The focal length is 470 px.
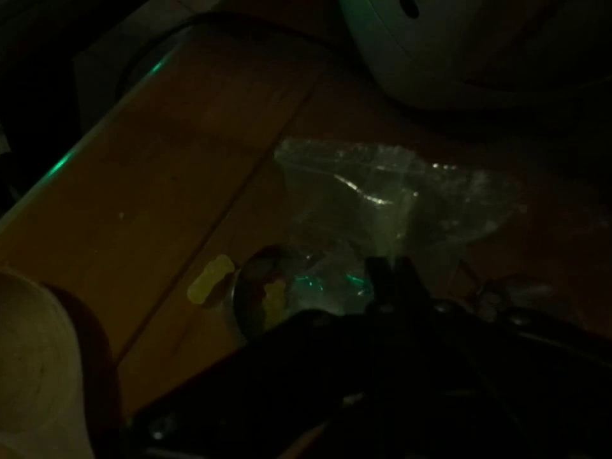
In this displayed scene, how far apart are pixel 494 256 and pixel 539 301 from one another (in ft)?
0.158

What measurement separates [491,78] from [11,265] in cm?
30.1

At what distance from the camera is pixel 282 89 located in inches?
12.32

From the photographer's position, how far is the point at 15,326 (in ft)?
0.682

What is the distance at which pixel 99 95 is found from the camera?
110.6 cm

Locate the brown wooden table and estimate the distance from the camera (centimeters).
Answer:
(162, 185), 26.2 centimeters

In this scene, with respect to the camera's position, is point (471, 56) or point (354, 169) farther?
point (471, 56)

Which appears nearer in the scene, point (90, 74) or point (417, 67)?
point (417, 67)

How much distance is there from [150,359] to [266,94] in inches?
7.03

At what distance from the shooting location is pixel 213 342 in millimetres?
245

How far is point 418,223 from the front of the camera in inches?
6.85

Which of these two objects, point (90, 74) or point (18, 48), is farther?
point (90, 74)

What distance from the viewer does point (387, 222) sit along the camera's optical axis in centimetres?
17.1

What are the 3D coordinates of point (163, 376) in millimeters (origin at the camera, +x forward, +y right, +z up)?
(231, -71, -73)

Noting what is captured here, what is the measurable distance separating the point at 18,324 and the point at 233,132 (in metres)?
0.155

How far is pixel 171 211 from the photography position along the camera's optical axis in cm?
25.9

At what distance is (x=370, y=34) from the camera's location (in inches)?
12.37

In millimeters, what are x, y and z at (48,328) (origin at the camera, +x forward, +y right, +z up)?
(210, -116, -45)
